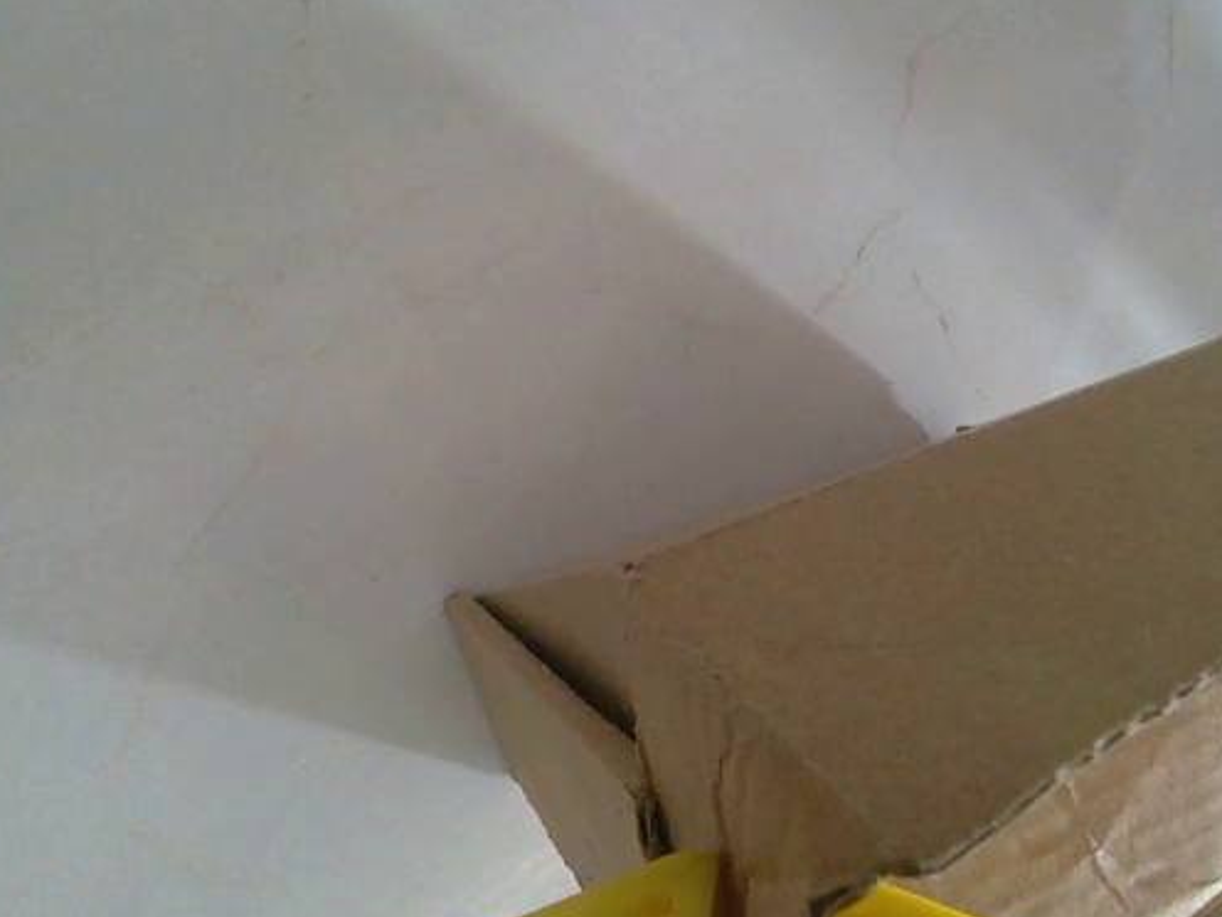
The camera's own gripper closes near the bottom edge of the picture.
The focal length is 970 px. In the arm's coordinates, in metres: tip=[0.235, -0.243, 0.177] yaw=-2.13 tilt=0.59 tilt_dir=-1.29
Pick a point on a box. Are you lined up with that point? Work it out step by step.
Box: at (1100, 659)
Where the gripper would land: (626, 806)
Offset right in the picture ≈ 0.017 m
Offset up in the picture ≈ 0.026 m
Picture right, in the arm's axes = (cos(yaw), sin(yaw)) = (cos(-2.13), sin(-2.13)) = (-0.531, -0.848)
Picture up, in the arm's axes = (-sin(yaw), cos(yaw)) = (0.848, -0.531)
Move = offset right × picture right + offset up × picture up = 0.017 × (-0.531, -0.848) + 0.026 × (0.848, -0.531) = (0.013, -0.028) m
Goal = tip + move = (0.235, -0.243) + (0.013, -0.028) = (0.248, -0.271) m
Distance to move = √(0.013² + (-0.028)²) = 0.031 m
Lined up (within 0.02 m)? 0.031 ≥ 0.02, so no
